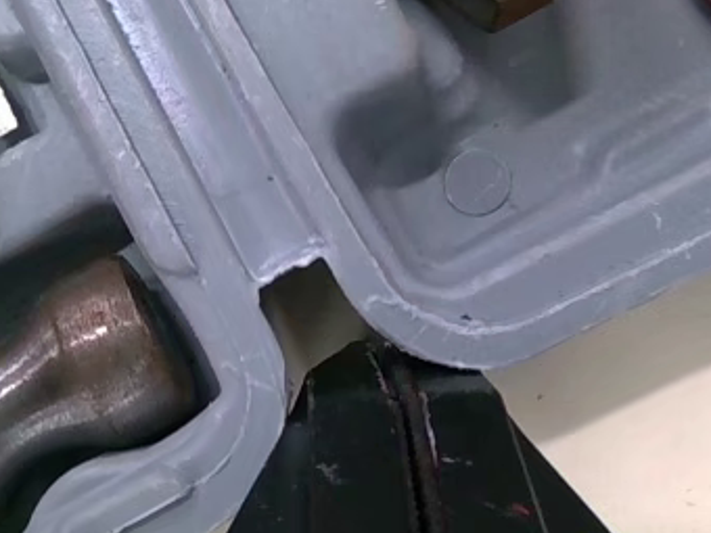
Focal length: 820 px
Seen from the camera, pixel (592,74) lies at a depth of 108 mm.
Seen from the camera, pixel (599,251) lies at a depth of 86 mm.
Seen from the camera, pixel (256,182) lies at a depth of 87 mm.
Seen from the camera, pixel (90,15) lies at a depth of 89 mm.
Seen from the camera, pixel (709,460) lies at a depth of 112 mm.
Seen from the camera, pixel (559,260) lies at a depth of 87 mm.
